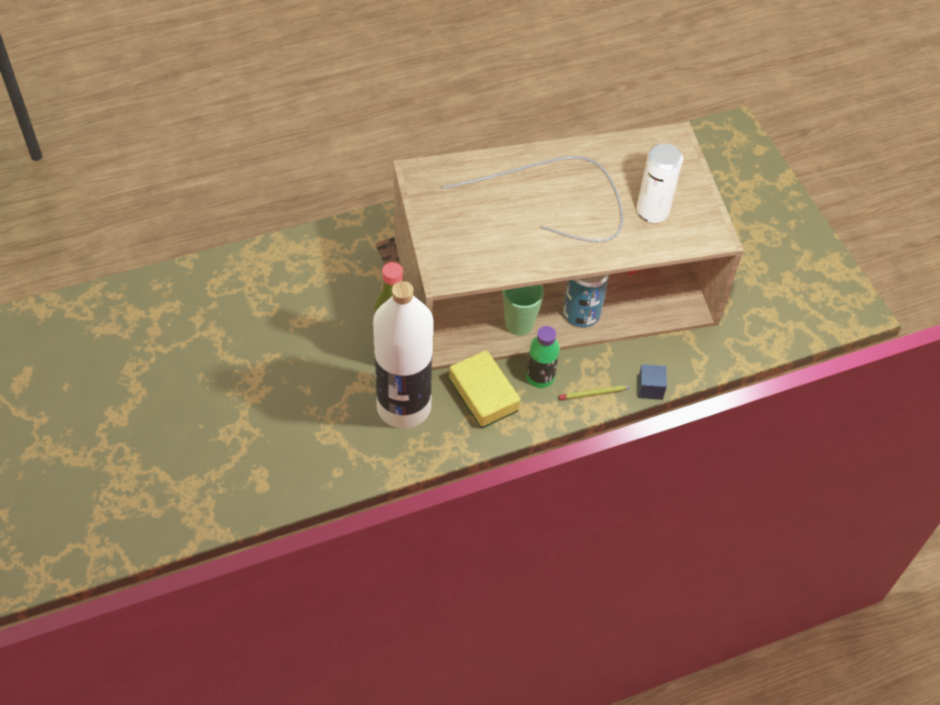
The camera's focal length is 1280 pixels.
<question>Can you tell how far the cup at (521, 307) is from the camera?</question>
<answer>The distance between the lens and the cup at (521, 307) is 2.08 m.</answer>
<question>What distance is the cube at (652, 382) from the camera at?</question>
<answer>The estimated depth of the cube at (652, 382) from the camera is 2.09 m.</answer>
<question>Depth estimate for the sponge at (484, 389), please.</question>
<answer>The distance from the camera to the sponge at (484, 389) is 2.07 m.</answer>
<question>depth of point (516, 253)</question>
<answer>Measured from the camera, point (516, 253) is 2.02 m away.</answer>
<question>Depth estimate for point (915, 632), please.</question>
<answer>The distance between the lens and point (915, 632) is 2.55 m.</answer>
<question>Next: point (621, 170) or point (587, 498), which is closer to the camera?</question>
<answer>Between point (621, 170) and point (587, 498), the one more in the foreground is point (587, 498).</answer>
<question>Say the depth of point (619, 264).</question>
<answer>Along the camera's viewing axis, point (619, 264) is 2.01 m out.</answer>
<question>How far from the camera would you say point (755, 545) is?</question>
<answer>In camera coordinates, point (755, 545) has a depth of 2.02 m.</answer>
